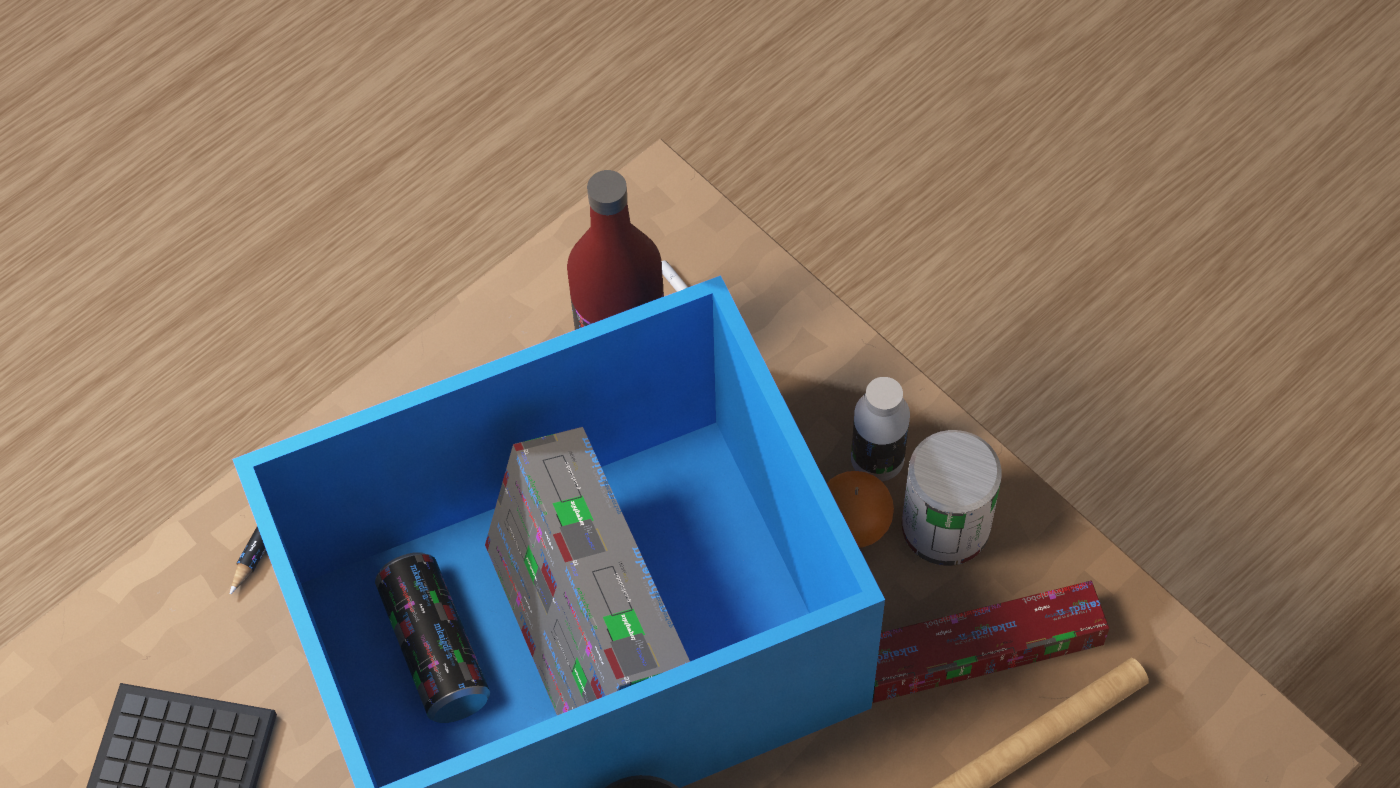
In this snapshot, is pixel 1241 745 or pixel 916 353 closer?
pixel 1241 745

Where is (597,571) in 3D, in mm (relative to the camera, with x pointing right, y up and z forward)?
(-78, -134, 1801)

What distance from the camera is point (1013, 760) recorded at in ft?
6.141

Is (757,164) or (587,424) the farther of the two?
(757,164)

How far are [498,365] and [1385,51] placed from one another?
1.954 m

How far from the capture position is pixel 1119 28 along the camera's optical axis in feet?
11.103

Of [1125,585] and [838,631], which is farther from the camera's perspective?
[1125,585]

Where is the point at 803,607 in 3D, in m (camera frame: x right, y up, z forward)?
(0.085, -0.176, 1.959)

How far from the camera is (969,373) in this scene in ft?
10.248

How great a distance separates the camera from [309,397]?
10.252 feet

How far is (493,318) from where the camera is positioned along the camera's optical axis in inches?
82.62

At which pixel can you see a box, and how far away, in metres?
[576, 574], 1.796 metres

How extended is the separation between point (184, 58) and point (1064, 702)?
1.949 metres

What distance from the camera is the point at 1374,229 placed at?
126.66 inches

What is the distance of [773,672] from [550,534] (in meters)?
0.203

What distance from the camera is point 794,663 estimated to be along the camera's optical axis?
1.760 m

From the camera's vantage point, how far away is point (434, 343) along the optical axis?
6.849 feet

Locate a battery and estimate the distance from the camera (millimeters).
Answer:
(672,277), 2103 millimeters

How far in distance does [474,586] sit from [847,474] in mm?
322
